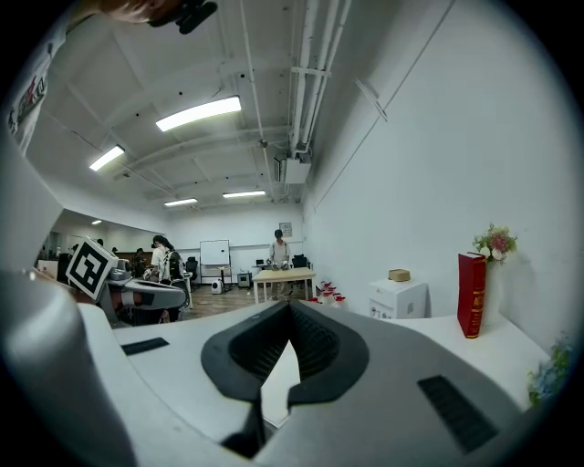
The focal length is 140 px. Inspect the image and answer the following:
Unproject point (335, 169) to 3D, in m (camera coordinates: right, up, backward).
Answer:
(0.709, 0.966, -2.018)

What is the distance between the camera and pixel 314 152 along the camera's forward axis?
2.84 metres

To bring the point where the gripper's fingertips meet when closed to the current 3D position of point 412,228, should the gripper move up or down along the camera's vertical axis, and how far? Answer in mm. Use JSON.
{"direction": "up", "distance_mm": 66}

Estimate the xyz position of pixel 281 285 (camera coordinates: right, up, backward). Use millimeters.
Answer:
(-219, -1375, -3272)

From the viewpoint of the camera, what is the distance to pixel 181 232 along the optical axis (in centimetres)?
476.7

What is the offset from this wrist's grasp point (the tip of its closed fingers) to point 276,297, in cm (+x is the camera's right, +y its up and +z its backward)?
(-33.8, -157.6, -302.3)

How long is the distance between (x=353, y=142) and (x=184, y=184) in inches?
192.64

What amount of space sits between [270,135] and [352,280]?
3.03 metres

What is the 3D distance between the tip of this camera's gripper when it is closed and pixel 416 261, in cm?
109.3

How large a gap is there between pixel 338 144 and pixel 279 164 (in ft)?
4.40

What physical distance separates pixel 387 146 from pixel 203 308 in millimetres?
4009

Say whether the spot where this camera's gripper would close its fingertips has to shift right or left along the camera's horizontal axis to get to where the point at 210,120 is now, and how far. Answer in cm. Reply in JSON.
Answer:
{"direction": "left", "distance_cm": 149.2}

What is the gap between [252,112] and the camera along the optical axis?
80.14 inches

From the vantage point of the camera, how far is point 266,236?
502.8cm

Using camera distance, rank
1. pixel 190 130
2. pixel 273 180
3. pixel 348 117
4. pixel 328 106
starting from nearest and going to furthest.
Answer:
1. pixel 348 117
2. pixel 328 106
3. pixel 190 130
4. pixel 273 180

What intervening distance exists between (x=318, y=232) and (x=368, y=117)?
2483 mm

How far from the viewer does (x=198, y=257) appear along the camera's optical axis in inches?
185.80

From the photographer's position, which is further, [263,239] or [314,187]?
[263,239]

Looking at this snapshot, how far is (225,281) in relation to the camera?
4650 mm

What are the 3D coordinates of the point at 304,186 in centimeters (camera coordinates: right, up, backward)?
(44.2, 139.4, -425.4)

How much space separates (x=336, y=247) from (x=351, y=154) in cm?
143.9

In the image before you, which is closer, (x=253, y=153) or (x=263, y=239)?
(x=253, y=153)

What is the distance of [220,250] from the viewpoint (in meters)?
4.77

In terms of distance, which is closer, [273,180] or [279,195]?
[273,180]

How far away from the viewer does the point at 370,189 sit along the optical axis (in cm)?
122.7

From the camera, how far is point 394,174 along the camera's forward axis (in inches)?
34.92

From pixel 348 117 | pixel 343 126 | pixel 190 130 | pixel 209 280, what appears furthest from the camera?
pixel 209 280
